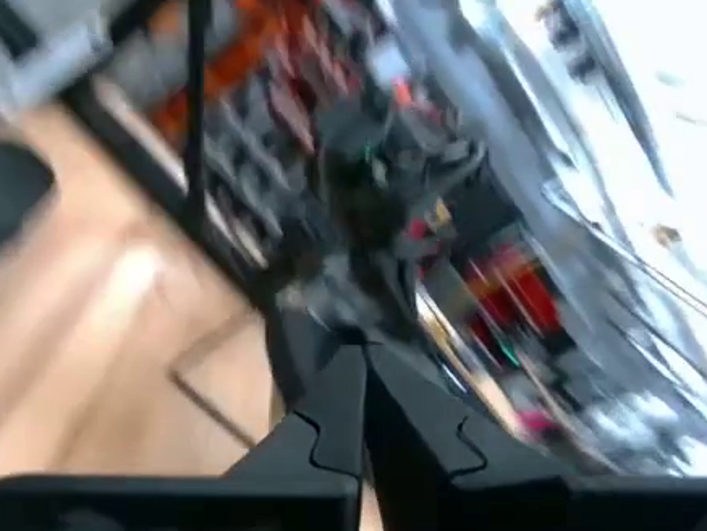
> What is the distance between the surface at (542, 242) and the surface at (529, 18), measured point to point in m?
1.70
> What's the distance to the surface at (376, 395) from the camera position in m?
0.08
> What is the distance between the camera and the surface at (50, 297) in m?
0.39
